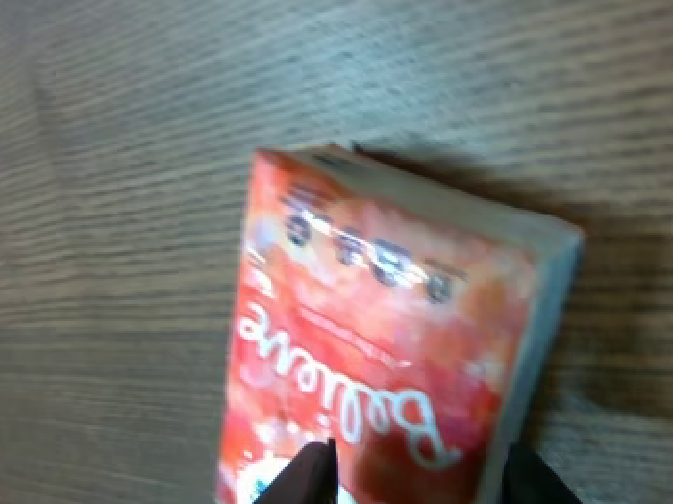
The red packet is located 1.2 inches from the end effector's fingertips.
